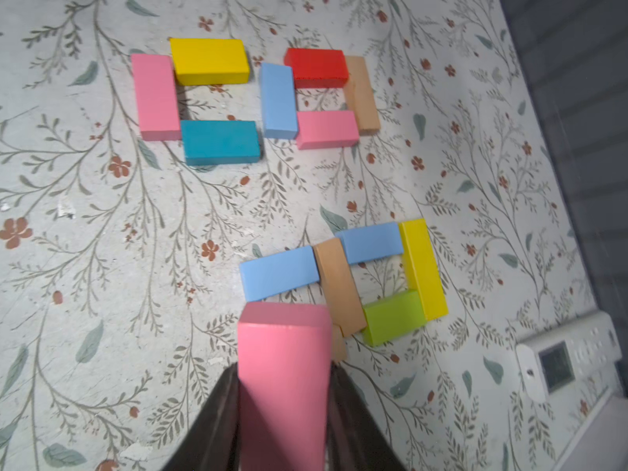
What depth would a depth sensor at the camera report for the green block at 393,314?

0.234 metres.

Find the true width of the tan block at 336,278.

0.028 metres.

Is the blue block at 276,273 more than 0.05 metres wide, edge to edge? Yes or no?

No.

Which is the closer of the two, the blue block at 276,273 or the pink block at 283,332?

The pink block.

What length does the blue block at 276,273 have?

0.061 metres.

